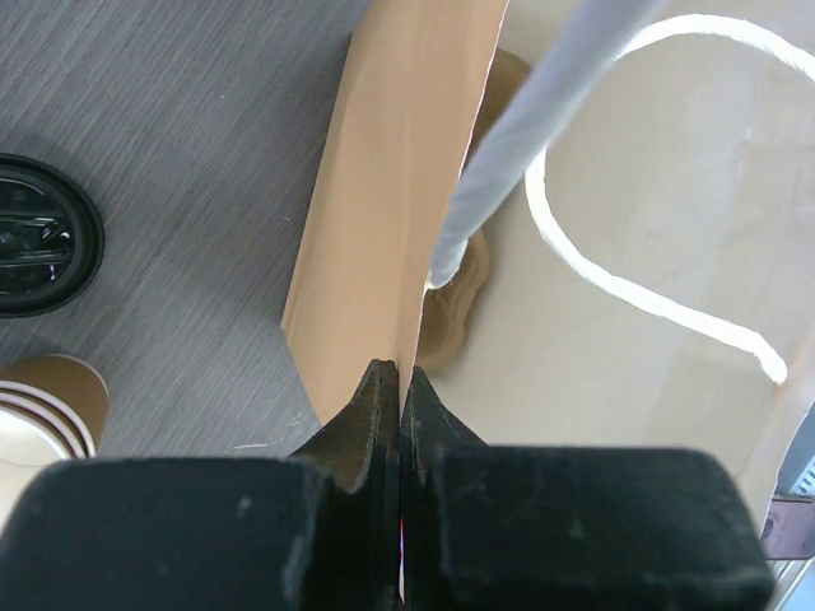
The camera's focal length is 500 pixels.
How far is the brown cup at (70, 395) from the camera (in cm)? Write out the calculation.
Real size ≈ 5.6 cm
Edges: (24, 360), (105, 422)
Size in pixels = √((105 − 24)² + (422 − 360)²) = 102 px
Depth = focal length × real size ÷ size in pixels = 500 × 5.6 ÷ 102 = 27.5 cm
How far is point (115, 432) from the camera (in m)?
0.34
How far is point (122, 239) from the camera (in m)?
0.32
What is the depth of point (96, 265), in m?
0.29
